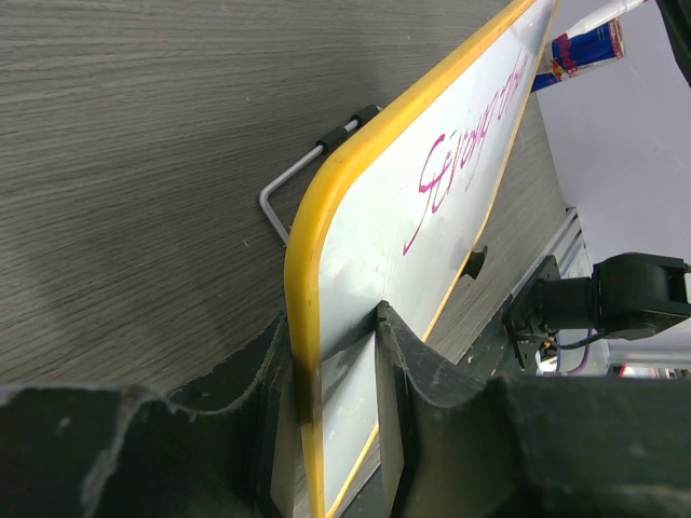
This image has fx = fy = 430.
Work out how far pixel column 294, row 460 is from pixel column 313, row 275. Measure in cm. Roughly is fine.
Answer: 5 centimeters
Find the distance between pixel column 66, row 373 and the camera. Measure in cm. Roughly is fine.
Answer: 16 centimeters
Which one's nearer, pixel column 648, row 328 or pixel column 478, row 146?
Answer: pixel column 478, row 146
